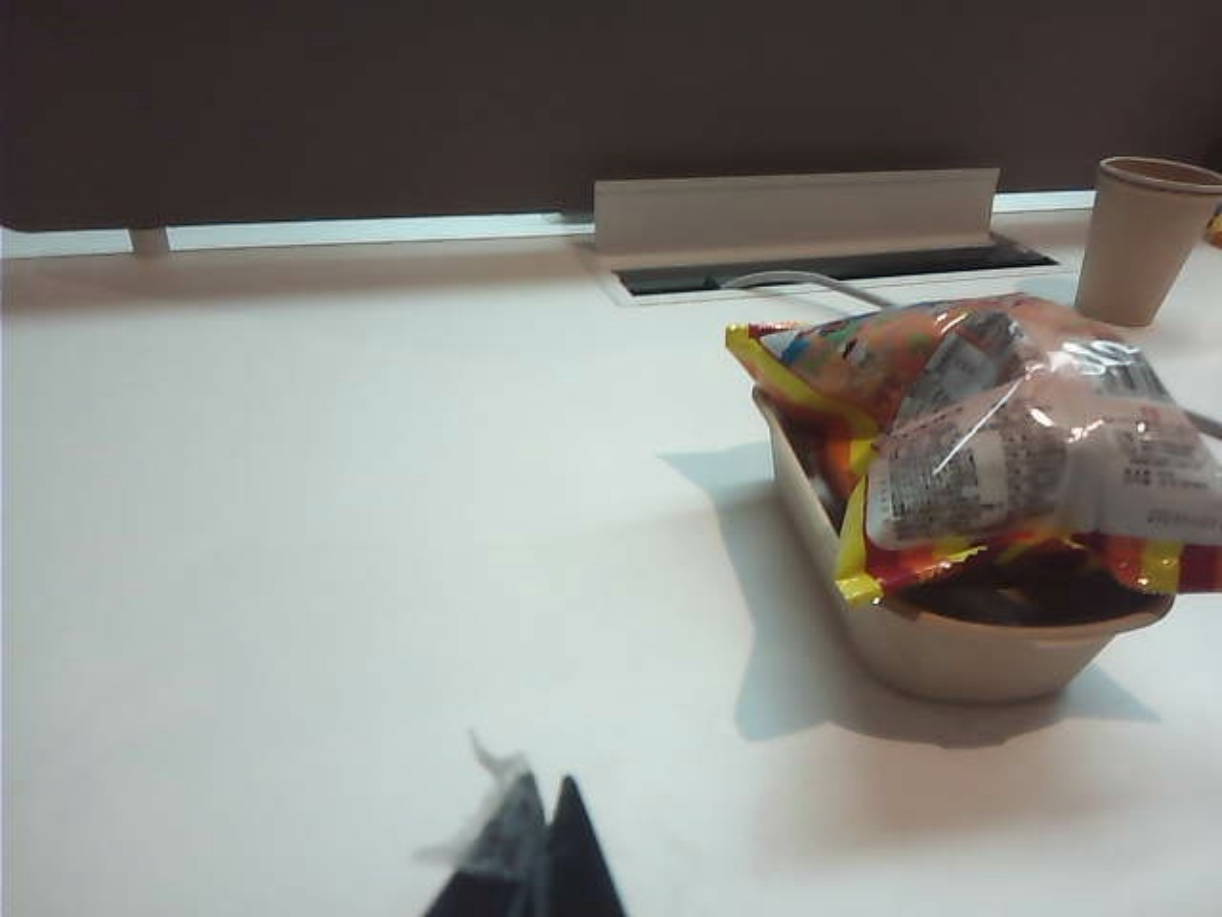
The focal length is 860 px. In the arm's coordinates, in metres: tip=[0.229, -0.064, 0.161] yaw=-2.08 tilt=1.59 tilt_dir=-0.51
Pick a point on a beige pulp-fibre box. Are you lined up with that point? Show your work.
Beige pulp-fibre box: pixel (955, 652)
Going straight down, the gripper lands: below the picture
Offset right in the picture ~ 0.111 m
Offset up in the picture ~ 0.148 m
Picture right, in the arm's axes = (cos(yaw), sin(yaw)) = (cos(-2.08), sin(-2.08)) = (-0.487, -0.873)
Picture up, in the arm's axes = (-sin(yaw), cos(yaw)) = (0.873, -0.487)
Move = offset right * picture right + offset up * picture up = 0.111 * (-0.487, -0.873) + 0.148 * (0.873, -0.487) = (0.075, -0.169) m
Goal = tip + move = (0.229, -0.064) + (0.075, -0.169) = (0.304, -0.233) m
Distance to move = sqrt(0.075**2 + (-0.169)**2) = 0.185 m
Lined up (within 0.02 m)? 0.185 >= 0.02, so no
